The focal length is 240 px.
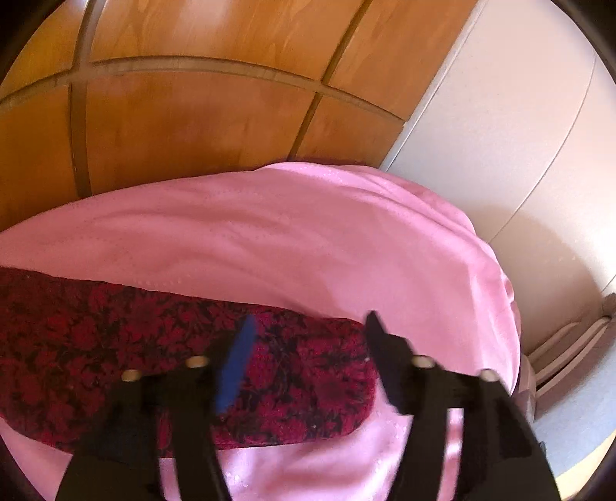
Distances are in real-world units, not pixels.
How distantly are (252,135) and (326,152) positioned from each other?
0.208 metres

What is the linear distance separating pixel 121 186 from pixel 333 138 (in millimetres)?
452

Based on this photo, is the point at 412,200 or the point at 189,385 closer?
the point at 189,385

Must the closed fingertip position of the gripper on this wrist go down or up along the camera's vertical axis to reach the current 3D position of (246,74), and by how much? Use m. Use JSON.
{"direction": "up", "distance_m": 0.319}

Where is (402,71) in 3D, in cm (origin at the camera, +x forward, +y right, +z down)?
(41.5, 23.6, -46.0)

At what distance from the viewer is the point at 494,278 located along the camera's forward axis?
430 mm

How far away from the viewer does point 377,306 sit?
287 mm

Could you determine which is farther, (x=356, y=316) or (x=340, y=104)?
(x=340, y=104)

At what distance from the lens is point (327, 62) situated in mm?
323

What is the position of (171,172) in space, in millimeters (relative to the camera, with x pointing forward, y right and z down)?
(330, -222, -142)

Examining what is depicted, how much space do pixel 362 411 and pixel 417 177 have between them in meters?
0.698

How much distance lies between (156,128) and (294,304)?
12.33 inches

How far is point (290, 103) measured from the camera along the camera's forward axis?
1.206 feet

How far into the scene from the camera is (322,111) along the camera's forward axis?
1.382 ft

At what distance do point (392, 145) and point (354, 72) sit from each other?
34.2 centimetres

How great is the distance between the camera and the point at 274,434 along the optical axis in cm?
14.6

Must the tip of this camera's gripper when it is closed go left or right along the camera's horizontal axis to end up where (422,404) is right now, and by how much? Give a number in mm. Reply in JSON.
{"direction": "right", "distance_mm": 35}

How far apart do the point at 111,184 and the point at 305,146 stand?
15.26 inches

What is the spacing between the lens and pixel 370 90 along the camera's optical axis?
16.83 inches

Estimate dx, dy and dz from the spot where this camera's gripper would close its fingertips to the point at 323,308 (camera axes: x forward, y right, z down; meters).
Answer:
(0.133, 0.018, 0.018)

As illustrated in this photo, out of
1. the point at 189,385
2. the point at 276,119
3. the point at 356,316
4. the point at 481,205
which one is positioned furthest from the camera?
the point at 481,205

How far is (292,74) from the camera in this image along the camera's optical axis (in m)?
0.316

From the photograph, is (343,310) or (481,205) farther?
(481,205)

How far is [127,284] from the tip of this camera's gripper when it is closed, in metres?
0.197

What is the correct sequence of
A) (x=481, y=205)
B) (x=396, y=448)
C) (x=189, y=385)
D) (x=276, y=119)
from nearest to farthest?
(x=189, y=385) < (x=396, y=448) < (x=276, y=119) < (x=481, y=205)

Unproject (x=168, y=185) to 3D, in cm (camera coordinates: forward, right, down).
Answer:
(30.8, -21.1, -11.2)

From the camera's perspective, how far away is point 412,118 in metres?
0.587
